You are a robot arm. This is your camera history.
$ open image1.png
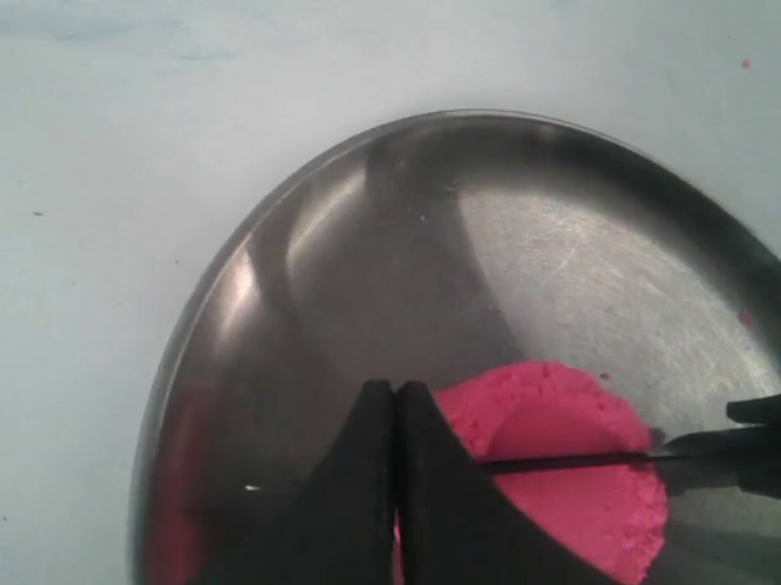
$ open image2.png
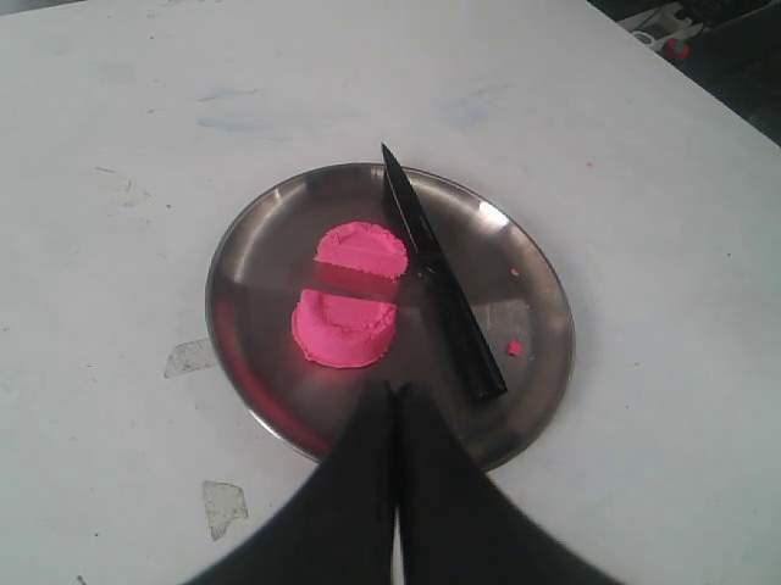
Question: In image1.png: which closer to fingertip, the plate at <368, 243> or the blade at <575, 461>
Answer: The blade

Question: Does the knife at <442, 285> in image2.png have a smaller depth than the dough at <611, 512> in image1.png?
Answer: No

